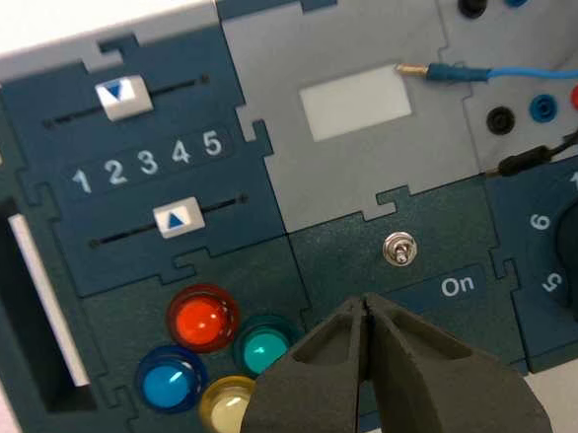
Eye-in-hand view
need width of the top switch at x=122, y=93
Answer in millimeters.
About 19 mm.
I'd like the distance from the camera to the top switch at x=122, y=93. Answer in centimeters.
About 17.4 cm.
